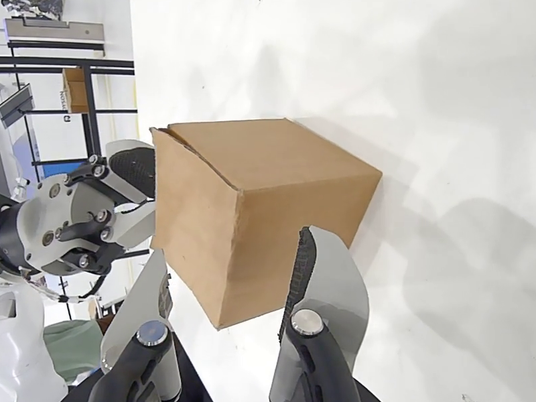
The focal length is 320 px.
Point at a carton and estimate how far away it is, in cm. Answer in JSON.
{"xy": [254, 199], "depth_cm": 12.5}
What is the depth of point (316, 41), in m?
0.17
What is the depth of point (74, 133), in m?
3.21
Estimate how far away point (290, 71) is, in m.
0.20
